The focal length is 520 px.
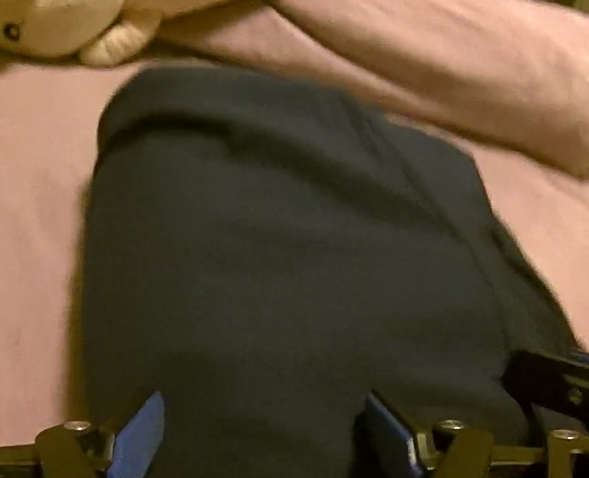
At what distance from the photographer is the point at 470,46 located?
677 mm

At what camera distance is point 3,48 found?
0.53 metres

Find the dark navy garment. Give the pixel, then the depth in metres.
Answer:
(281, 248), 0.206 metres

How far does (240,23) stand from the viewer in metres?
0.66

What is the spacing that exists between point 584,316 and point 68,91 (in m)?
0.58

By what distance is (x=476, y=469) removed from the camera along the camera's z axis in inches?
3.21

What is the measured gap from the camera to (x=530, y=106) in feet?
2.26

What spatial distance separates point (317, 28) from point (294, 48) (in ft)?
0.14

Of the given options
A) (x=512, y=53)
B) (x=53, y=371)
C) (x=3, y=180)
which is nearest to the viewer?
(x=53, y=371)

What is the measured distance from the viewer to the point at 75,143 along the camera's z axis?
0.43m

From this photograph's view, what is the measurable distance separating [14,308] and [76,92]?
0.31 m

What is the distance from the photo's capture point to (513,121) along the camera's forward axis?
70.3cm

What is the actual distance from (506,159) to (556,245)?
0.19 m

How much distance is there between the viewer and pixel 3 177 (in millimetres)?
370

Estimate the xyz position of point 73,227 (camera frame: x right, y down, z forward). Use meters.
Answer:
(-0.159, -0.010, 0.353)

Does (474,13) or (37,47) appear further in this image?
(474,13)

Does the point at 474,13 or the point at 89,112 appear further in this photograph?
the point at 474,13

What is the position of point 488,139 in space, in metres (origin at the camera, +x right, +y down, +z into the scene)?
(0.291, -0.153, 0.737)
